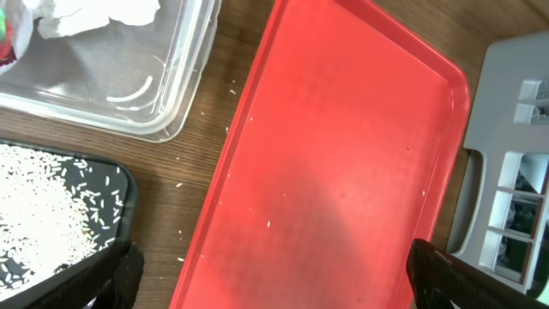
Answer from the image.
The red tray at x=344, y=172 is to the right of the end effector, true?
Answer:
yes
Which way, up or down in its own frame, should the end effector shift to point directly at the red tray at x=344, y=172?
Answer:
down
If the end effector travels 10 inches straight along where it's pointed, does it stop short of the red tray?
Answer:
no
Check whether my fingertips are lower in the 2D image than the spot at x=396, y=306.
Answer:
no
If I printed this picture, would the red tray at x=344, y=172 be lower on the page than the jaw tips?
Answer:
no
